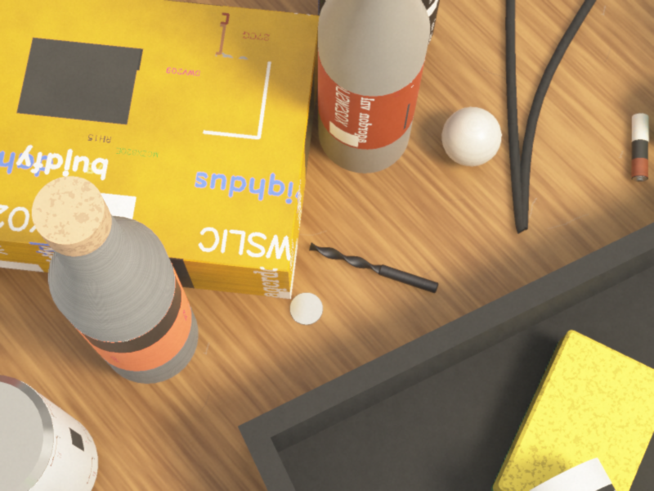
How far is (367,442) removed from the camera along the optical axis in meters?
0.653

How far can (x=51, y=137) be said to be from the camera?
64.8cm

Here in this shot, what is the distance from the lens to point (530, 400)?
662mm

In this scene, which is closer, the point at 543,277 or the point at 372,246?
the point at 543,277

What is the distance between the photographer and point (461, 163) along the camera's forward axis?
2.273ft

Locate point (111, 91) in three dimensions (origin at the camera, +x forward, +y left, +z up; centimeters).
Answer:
(65.7, 12.9, 9.2)

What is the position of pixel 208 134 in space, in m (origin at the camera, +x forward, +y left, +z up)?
(0.649, 0.070, 0.066)

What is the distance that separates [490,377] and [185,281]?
0.195m

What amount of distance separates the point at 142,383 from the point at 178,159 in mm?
138

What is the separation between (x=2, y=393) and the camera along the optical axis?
21.30 inches

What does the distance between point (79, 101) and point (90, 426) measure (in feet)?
0.640

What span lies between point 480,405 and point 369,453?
73 mm

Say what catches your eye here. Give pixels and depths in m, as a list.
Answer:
- coin (306,308): 0.679 m
- ball (471,137): 0.678 m

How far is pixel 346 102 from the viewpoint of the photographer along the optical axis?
615 millimetres

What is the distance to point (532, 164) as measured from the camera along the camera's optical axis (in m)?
0.711

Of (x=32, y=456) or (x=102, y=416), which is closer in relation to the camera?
(x=32, y=456)

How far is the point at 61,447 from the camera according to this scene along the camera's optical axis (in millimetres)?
555

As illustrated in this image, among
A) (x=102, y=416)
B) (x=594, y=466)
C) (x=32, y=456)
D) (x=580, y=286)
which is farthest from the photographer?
(x=102, y=416)
